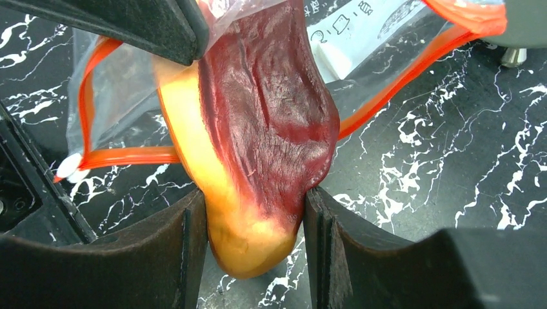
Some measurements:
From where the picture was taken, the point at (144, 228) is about 0.09 meters away.
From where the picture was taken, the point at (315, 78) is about 0.13 meters away.
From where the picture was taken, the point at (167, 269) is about 0.08 meters away.
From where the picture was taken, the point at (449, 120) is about 0.32 meters away.
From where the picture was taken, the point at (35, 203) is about 0.29 meters away.
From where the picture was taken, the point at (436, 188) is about 0.30 meters away.
